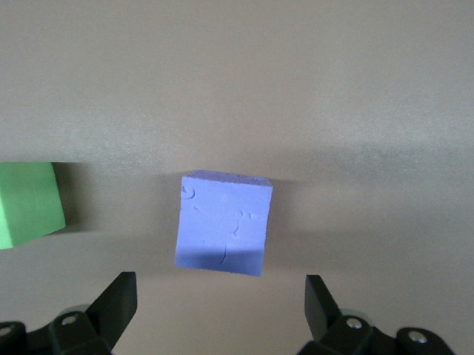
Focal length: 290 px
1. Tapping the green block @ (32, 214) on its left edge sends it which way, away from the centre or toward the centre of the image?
toward the centre
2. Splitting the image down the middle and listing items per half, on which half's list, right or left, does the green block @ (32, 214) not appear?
right
